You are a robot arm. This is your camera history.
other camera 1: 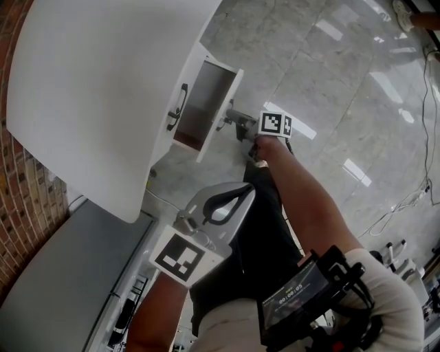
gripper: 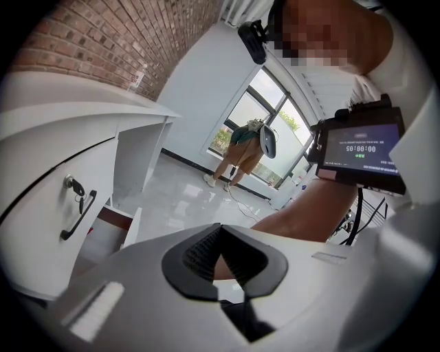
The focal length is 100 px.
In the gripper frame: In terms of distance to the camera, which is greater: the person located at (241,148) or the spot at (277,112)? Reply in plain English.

The more distant is the spot at (277,112).

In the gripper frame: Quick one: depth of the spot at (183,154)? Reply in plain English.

It's roughly 1.8 m from the lens.

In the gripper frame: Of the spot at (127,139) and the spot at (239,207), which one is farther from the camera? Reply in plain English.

Looks like the spot at (239,207).

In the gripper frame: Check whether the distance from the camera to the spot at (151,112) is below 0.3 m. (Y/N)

Y

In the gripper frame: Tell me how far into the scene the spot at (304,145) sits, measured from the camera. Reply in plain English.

Close to 2.7 m.

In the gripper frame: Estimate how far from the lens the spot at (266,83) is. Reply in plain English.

Its depth is about 1.8 m.

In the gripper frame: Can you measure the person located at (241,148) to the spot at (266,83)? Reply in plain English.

Best guess: 1.8 m.

